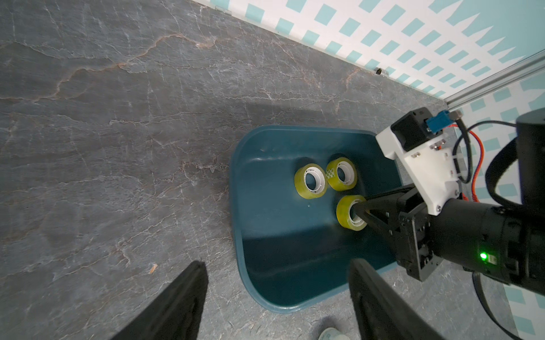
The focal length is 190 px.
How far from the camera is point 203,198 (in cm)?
21.8

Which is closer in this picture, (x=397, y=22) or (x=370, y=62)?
(x=397, y=22)

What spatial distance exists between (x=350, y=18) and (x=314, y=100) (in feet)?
0.566

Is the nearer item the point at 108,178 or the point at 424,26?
the point at 108,178

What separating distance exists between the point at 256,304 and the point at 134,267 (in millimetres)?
130

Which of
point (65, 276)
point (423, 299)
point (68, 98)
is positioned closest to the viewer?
point (65, 276)

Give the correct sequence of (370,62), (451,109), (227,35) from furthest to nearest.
(451,109) → (370,62) → (227,35)

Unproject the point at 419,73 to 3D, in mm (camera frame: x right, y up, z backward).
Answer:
(385, 229, -506)

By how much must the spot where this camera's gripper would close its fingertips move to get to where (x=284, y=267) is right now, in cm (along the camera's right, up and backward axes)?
(1.2, -6.8, -13.8)

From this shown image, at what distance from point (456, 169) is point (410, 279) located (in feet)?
0.767

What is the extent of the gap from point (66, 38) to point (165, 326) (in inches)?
11.39

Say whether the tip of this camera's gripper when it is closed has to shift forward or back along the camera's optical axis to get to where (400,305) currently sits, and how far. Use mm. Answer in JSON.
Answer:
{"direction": "back", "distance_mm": 30}

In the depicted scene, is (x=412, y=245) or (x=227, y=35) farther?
(x=227, y=35)

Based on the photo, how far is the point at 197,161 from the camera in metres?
0.226

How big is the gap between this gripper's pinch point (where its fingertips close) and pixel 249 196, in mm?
147

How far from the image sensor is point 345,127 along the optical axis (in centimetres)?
35.3

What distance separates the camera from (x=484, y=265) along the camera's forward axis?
0.157m

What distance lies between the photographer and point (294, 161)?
0.913 feet

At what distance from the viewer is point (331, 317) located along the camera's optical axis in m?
0.248

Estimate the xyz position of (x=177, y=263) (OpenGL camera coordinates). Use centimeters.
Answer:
(-9.8, -9.4, -19.3)

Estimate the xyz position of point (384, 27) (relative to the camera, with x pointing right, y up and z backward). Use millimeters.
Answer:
(221, 258, -380)

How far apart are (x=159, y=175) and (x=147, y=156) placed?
0.077 feet

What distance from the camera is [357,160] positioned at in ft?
1.042

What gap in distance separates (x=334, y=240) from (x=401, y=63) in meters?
0.452

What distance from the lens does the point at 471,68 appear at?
1.634ft

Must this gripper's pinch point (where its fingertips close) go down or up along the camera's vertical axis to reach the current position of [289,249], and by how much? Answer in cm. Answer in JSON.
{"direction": "down", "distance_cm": 5.1}

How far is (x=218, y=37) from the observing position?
28.3cm
